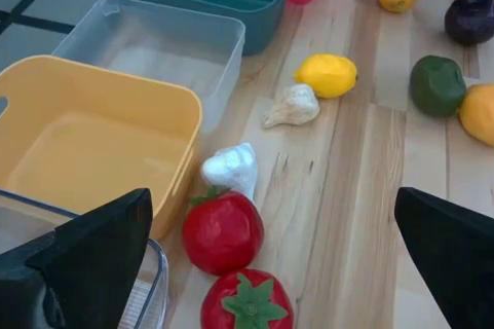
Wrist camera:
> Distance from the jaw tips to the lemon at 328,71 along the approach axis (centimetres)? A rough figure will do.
Roughly 28 centimetres.
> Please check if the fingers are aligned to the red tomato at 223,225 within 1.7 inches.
No.
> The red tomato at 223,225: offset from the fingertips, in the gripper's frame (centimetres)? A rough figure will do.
3 centimetres left; 9 centimetres down; 12 centimetres forward.
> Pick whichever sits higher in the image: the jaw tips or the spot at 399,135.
The spot at 399,135.
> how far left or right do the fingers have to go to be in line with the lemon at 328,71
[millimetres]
83 millimetres right.
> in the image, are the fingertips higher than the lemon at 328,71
No.
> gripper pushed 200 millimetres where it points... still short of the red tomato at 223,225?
No.
